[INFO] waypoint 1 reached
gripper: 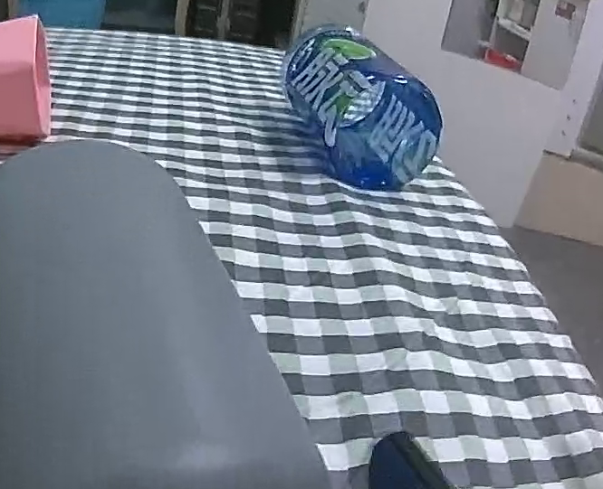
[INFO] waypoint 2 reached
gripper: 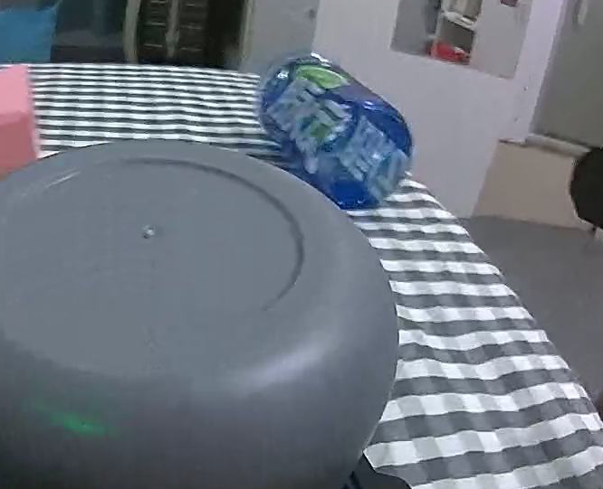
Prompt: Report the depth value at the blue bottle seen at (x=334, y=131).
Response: 294 mm

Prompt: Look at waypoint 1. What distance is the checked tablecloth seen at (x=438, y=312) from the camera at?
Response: 226 mm

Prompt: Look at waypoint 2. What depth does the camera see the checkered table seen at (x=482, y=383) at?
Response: 224 mm

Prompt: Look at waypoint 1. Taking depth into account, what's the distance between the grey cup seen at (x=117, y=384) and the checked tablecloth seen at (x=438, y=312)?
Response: 171 mm

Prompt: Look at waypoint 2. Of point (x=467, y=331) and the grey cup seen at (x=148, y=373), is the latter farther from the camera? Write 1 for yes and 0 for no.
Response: 0

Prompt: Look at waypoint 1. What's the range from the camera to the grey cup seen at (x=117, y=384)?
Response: 78 mm

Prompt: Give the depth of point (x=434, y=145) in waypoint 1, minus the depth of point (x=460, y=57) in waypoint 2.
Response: -1067 mm

